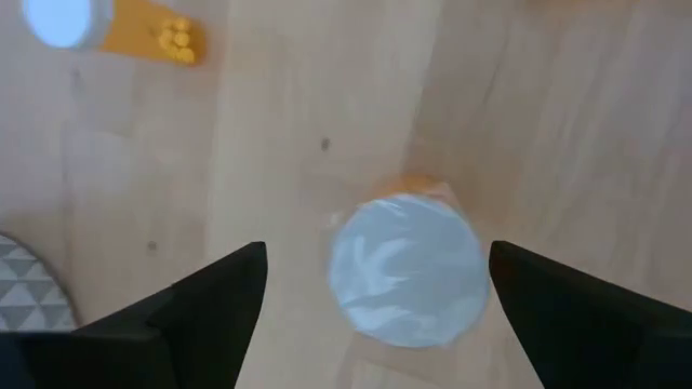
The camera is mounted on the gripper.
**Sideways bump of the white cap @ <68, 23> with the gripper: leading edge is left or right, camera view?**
Left

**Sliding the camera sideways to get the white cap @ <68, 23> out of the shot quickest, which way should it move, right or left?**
Right

